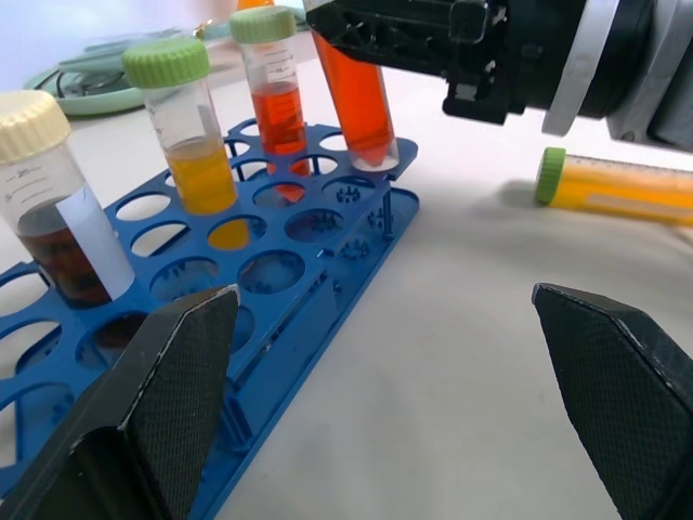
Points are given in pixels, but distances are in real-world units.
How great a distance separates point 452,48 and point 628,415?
0.14m

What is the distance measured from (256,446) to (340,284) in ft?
0.30

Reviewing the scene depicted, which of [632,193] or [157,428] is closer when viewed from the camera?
[157,428]

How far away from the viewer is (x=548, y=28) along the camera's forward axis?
150 mm

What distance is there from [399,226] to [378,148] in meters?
0.05

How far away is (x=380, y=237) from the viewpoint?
25.3cm

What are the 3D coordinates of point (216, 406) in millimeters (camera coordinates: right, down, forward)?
(-26, 29, 84)

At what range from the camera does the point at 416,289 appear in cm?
22.2

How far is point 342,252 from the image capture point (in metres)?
0.24

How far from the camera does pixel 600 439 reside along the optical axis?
7.6cm

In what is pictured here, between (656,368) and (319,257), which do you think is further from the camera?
(319,257)

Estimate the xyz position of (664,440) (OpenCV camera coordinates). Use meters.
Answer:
(0.045, 0.026, 0.061)

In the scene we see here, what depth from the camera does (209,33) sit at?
0.52 metres

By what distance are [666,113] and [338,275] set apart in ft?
0.51

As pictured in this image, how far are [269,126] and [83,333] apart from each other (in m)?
0.15

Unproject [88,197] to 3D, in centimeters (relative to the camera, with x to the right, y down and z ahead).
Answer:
(-9.2, -2.3, 15.1)

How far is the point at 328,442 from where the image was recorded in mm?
161

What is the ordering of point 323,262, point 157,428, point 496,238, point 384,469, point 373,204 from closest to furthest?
point 157,428
point 384,469
point 323,262
point 373,204
point 496,238

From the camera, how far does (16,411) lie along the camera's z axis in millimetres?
172

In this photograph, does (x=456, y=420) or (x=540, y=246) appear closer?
(x=456, y=420)

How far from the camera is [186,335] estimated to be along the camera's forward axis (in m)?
0.07

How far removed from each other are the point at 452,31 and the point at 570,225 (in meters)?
0.15

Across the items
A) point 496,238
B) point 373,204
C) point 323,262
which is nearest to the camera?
point 323,262
